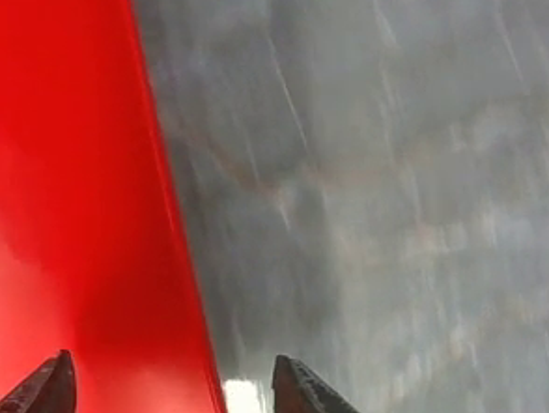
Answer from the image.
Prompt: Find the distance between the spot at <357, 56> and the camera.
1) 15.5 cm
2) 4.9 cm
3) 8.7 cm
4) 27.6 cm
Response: 1

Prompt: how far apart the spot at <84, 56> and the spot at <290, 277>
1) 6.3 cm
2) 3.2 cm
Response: 1

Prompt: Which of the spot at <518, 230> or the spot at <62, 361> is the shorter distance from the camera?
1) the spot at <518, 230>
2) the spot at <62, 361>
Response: 2

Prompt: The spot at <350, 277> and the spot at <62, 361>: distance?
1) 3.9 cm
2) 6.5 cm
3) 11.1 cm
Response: 2

